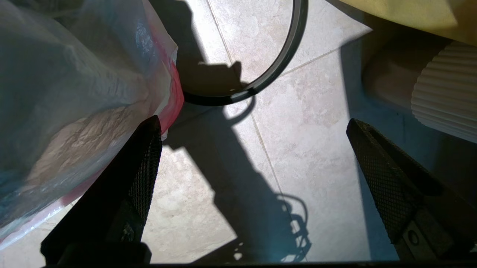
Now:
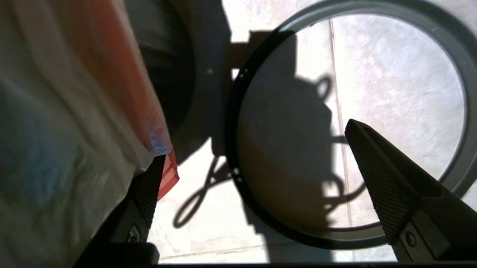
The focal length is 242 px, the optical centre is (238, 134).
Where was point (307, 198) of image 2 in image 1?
[203, 71]
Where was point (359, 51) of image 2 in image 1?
out of view
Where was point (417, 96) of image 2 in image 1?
out of view
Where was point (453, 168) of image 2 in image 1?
[293, 20]
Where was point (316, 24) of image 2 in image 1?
out of view
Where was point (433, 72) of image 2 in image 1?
out of view
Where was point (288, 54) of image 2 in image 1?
out of view
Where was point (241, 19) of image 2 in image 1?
out of view
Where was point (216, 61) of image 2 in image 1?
out of view
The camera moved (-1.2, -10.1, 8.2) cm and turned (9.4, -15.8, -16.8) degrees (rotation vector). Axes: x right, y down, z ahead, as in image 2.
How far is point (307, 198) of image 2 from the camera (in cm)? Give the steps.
Same point in image 1: (203, 71)
Lens distortion: small
With the camera's turn undone = (203, 71) rotated by (-9.4, 15.8, 16.8) degrees = (283, 114)
Shift in y = 114 - 198 = -84 px
Pixels from centre = 114 - 134 = -20 px
Depth = (focal length * move down - pixels from centre * move ahead) / shift = (242 * (-10.1) - (-20) * 8.2) / (-84) = (-2444.2 - (-164)) / (-84) = -2280.2 / (-84) = 27.1 cm
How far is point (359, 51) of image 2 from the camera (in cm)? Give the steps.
Same point in image 1: out of view, so can't triangulate
Depth: about 21.9 cm
